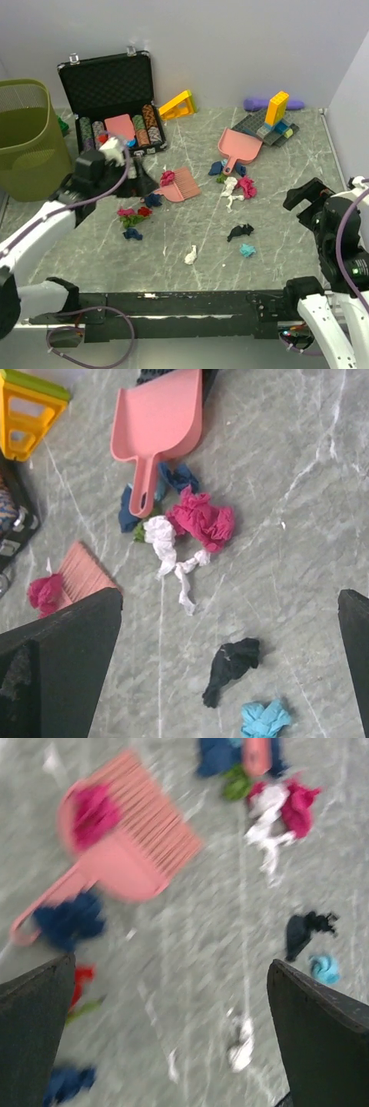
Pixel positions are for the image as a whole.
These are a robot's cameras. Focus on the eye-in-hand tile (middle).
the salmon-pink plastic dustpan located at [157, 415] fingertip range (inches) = 16.2
